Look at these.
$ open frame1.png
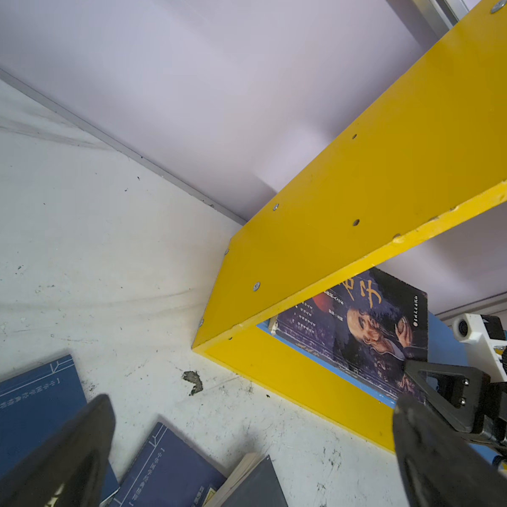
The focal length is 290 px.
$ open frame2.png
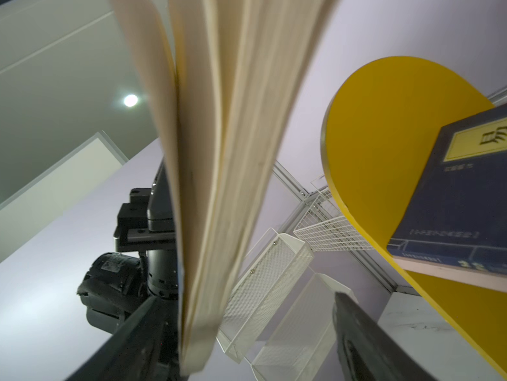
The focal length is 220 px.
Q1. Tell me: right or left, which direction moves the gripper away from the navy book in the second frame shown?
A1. left

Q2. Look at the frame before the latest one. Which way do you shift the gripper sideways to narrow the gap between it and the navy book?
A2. left

